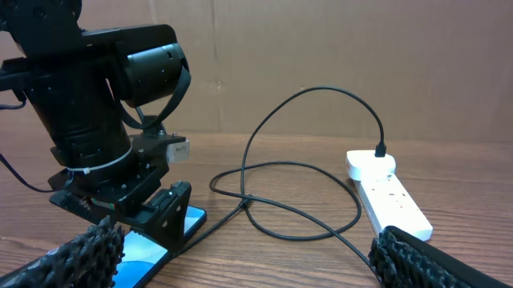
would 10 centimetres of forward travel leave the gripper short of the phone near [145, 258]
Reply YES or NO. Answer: YES
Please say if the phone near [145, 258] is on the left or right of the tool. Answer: left
